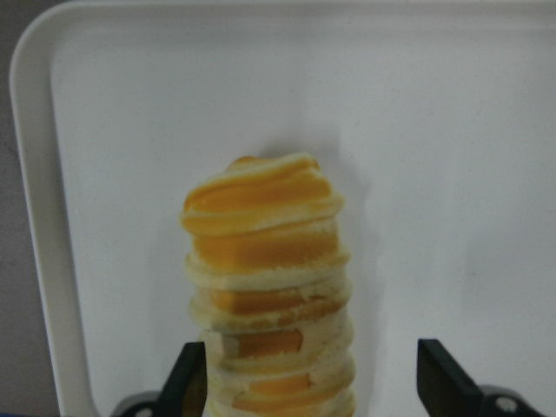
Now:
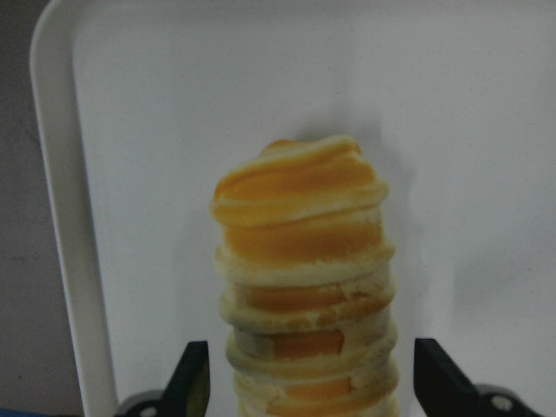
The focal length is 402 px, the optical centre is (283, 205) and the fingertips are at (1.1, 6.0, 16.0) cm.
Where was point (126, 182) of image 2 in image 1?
[101, 192]
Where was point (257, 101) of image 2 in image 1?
[225, 119]
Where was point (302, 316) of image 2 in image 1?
[264, 317]
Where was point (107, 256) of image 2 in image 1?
[82, 262]
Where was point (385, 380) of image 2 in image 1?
[341, 375]
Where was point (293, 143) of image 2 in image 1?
[256, 160]
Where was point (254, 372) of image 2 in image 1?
[220, 369]
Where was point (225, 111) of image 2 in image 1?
[195, 128]
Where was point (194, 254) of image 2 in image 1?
[165, 260]
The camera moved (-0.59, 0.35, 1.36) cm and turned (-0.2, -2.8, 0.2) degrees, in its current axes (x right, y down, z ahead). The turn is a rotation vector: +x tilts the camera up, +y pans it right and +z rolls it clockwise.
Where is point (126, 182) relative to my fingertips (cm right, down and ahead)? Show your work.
Match in image 1: (101, 192)
Lens distortion: small
With the camera's turn undone = (101, 192) rotated by (0.2, 2.8, -0.2) degrees = (124, 191)
Shift in y = 191 - 182 = 9 px, too small to triangulate
Depth ~ 17.2 cm
Right of the camera = (x - centre x) * depth / focal length = (126 - 283) * 17.2 / 402 = -6.7 cm
Down from the camera = (y - centre y) * depth / focal length = (182 - 205) * 17.2 / 402 = -1.0 cm
From the fingertips = (right, down, depth) - fingertips = (-6.7, -1.0, 17.2) - (1.1, 6.0, 16.0) = (-7.8, -7.0, 1.2) cm
Is that point where the fingertips would close? no
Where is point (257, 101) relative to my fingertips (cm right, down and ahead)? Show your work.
Match in image 1: (225, 119)
Lens distortion: small
With the camera's turn undone = (225, 119) rotated by (0.2, 2.8, -0.2) degrees = (245, 118)
Shift in y = 118 - 101 = 17 px
Pixels from centre = 118 - 205 = -87 px
Depth = (focal length * move down - pixels from centre * move ahead) / shift = (402 * 0.35 - (-87) * 1.36) / 17 = (140.7 - (-118.32)) / 17 = 259.02 / 17 = 15.2 cm
Right of the camera = (x - centre x) * depth / focal length = (257 - 283) * 15.2 / 402 = -1.0 cm
Down from the camera = (y - centre y) * depth / focal length = (101 - 205) * 15.2 / 402 = -3.9 cm
From the fingertips = (right, down, depth) - fingertips = (-1.0, -3.9, 15.2) - (1.1, 6.0, 16.0) = (-2.1, -9.9, -0.8) cm
Is that point where the fingertips would close? no
